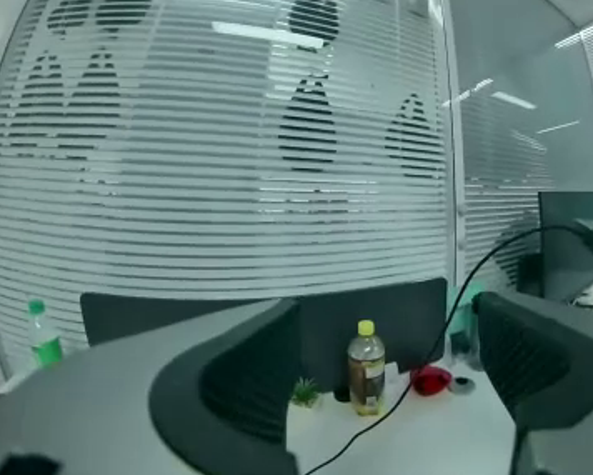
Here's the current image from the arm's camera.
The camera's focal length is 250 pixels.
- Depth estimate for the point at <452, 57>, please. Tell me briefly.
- From the lens, the point at <452, 57> is about 0.505 metres away.
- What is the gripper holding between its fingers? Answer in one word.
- Nothing
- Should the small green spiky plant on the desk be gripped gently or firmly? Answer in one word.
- Gently
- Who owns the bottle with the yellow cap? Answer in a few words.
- Can't tell from the photo
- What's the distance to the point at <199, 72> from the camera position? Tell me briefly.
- In this image, the depth of the point at <199, 72> is roughly 0.504 metres.
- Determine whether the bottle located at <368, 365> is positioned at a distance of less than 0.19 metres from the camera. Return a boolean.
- false
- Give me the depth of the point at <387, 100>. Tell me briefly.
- From the viewpoint of this photo, the point at <387, 100> is 0.546 metres away.
